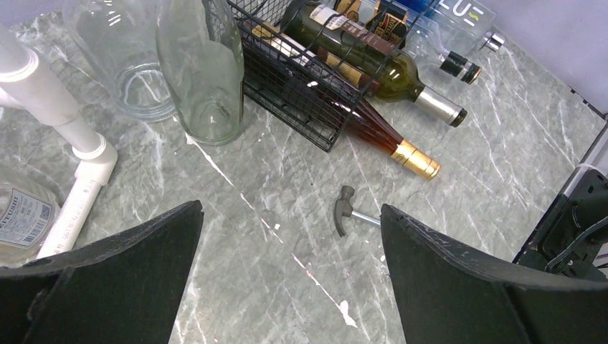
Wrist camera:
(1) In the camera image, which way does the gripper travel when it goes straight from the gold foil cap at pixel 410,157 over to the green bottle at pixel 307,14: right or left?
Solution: Left.
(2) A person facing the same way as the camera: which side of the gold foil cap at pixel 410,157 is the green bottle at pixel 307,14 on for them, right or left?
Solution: Left.
